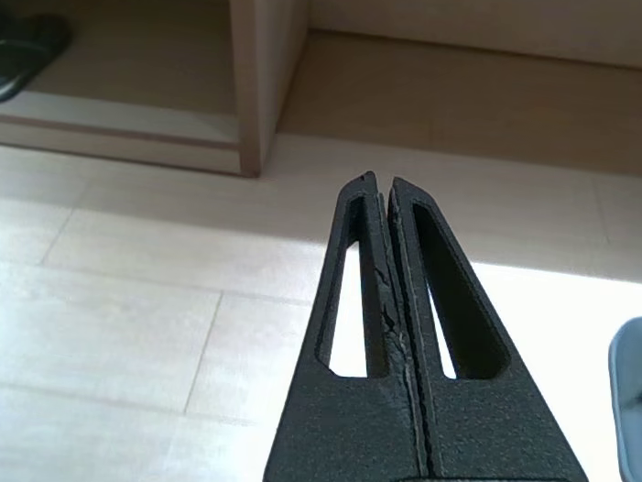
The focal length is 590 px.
Comparing the point at (462, 39) and the point at (11, 205), the smaller distance from the camera belongs to the point at (11, 205).
In this photo, of the point at (128, 39) and the point at (205, 477), the more distant one is the point at (128, 39).
Taking depth into account, the point at (462, 39) and the point at (243, 420) are 1009 mm apart.
